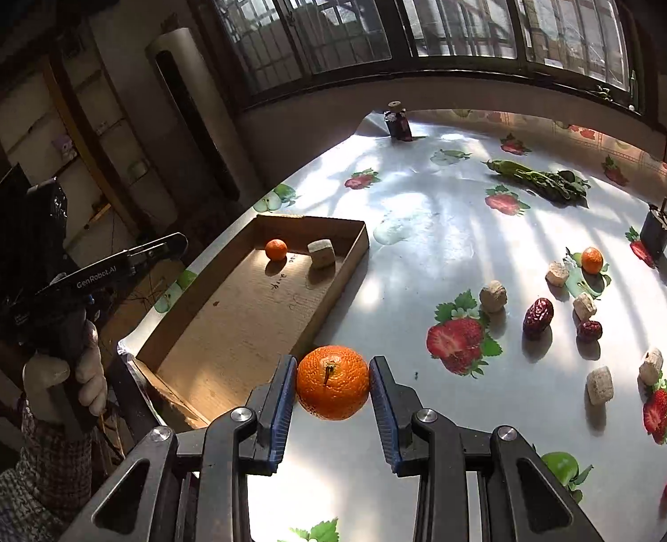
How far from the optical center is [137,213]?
1.578m

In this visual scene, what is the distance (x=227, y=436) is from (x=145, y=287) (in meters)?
1.806

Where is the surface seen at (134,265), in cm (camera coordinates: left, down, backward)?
(14.3, -0.7, -15.9)

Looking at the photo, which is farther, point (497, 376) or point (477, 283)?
point (477, 283)

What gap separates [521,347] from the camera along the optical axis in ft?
0.668

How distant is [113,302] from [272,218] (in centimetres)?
167.1

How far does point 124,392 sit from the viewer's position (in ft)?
0.928

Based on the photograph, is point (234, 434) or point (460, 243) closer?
point (234, 434)

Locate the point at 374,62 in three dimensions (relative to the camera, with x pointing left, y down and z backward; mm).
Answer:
(-229, -1156, -1173)

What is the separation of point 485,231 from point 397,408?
0.316m

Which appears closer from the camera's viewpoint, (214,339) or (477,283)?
(477,283)

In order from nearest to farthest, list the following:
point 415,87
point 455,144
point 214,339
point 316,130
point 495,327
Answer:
1. point 495,327
2. point 214,339
3. point 455,144
4. point 415,87
5. point 316,130

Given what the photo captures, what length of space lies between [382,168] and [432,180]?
12.0 cm

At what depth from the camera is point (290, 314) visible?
0.309m

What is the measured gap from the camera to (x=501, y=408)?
0.174 meters

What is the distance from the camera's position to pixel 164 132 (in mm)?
1477

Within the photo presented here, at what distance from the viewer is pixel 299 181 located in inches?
21.53

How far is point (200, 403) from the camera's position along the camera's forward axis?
0.251 m

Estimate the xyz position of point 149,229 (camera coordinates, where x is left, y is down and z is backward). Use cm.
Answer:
(135.4, -33.5, -167.3)

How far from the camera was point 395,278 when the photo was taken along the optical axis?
308 mm

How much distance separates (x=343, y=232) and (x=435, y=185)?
0.649 feet

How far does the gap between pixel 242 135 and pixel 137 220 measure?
1.034 m

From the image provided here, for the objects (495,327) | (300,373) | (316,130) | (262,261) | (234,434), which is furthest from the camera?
(316,130)
